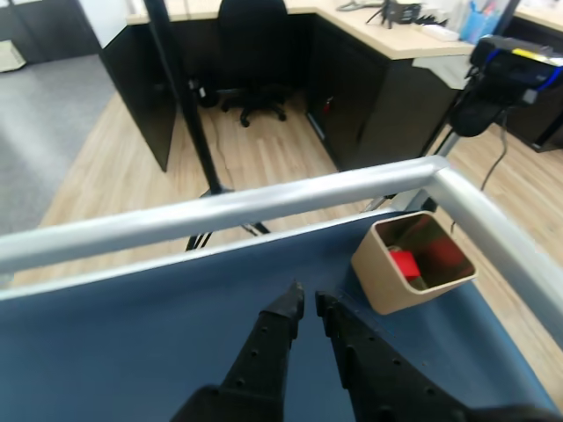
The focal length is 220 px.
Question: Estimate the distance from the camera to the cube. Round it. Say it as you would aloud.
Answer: twenty-four centimetres

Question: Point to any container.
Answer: 386,280

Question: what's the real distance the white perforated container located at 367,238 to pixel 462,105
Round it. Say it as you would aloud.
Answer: not visible

